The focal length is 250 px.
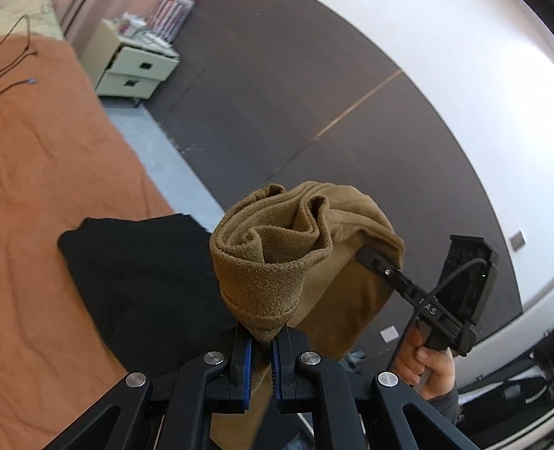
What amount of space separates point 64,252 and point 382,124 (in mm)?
1064

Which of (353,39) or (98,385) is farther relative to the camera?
(353,39)

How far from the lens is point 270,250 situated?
92 millimetres

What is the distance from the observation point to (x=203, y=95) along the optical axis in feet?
3.657

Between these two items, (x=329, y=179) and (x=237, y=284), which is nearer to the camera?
(x=237, y=284)

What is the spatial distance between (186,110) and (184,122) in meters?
0.066

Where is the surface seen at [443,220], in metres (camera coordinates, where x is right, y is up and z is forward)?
(0.717, 0.032, 0.921)

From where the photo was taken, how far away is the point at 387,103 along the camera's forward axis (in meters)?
0.876

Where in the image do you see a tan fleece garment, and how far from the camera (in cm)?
(289, 270), 8.0 cm

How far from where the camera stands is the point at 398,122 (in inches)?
34.85

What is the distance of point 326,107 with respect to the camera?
37.94 inches

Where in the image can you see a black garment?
[134, 274]

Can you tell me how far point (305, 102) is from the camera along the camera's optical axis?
0.985 meters

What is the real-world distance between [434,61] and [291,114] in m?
0.706

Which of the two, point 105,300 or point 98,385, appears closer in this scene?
point 98,385

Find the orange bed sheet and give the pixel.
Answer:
(12, 224)

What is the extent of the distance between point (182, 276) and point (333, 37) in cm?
109.9

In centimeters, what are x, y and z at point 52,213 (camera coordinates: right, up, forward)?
(-29.3, 2.2, 23.4)

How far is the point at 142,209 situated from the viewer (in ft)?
1.205

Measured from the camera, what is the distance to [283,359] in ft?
0.253
